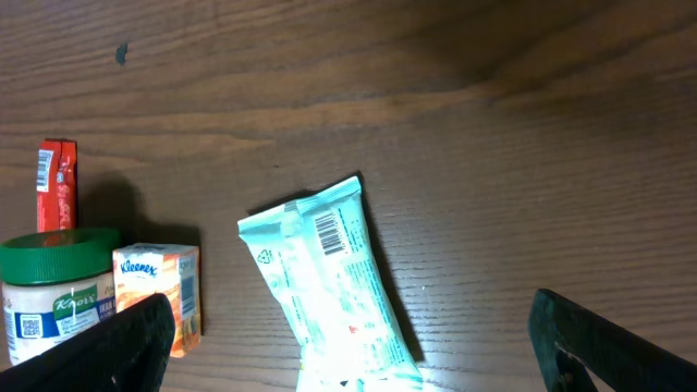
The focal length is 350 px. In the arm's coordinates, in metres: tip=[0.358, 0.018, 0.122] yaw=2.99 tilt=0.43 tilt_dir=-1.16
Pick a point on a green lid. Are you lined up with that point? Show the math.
Green lid: at (59, 256)
Going straight down, the gripper lands at: (395, 237)
Offset right in the picture ≈ -0.207 m
Offset up in the picture ≈ -0.014 m
Picture right, in the arm's axes = (cos(yaw), sin(yaw)) = (cos(2.99), sin(2.99)) = (-0.989, 0.151)
Picture up, in the arm's axes = (-sin(yaw), cos(yaw)) = (-0.151, -0.989)
Move = offset right * picture right + offset up * picture up = -0.207 * (-0.989, 0.151) + (-0.014) * (-0.151, -0.989) = (0.207, -0.017) m
Target = tip + move = (0.358, 0.018) + (0.207, -0.017) = (0.565, 0.001) m
Distance to move = sqrt(0.207^2 + (-0.017)^2) = 0.208 m
Lined up (within 0.02 m)? 0.208 >= 0.02, so no
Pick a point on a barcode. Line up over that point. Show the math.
Barcode: at (325, 222)
Going straight down, the gripper lands at: (395, 237)
Offset right in the picture ≈ -0.041 m
Offset up in the picture ≈ 0.010 m
Picture right, in the arm's axes = (cos(yaw), sin(yaw)) = (cos(2.99), sin(2.99)) = (-0.989, 0.151)
Picture up, in the arm's axes = (-sin(yaw), cos(yaw)) = (-0.151, -0.989)
Move = offset right * picture right + offset up * picture up = -0.041 * (-0.989, 0.151) + 0.010 * (-0.151, -0.989) = (0.039, -0.016) m
Target = tip + move = (0.358, 0.018) + (0.039, -0.016) = (0.397, 0.002) m
Distance to move = sqrt(0.039^2 + (-0.016)^2) = 0.042 m
Lined up before moving (within 0.02 m)? 0.042 >= 0.02, so no
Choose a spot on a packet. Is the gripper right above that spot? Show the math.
Packet: at (57, 203)
Going straight down, the gripper lands at: (395, 237)
Offset right in the picture ≈ -0.260 m
Offset up in the picture ≈ 0.014 m
Picture right, in the arm's axes = (cos(yaw), sin(yaw)) = (cos(2.99), sin(2.99)) = (-0.989, 0.151)
Picture up, in the arm's axes = (-sin(yaw), cos(yaw)) = (-0.151, -0.989)
Move = offset right * picture right + offset up * picture up = -0.260 * (-0.989, 0.151) + 0.014 * (-0.151, -0.989) = (0.255, -0.053) m
Target = tip + move = (0.358, 0.018) + (0.255, -0.053) = (0.613, -0.035) m
Distance to move = sqrt(0.255^2 + (-0.053)^2) = 0.260 m
Lined up (within 0.02 m)? 0.260 >= 0.02, so no
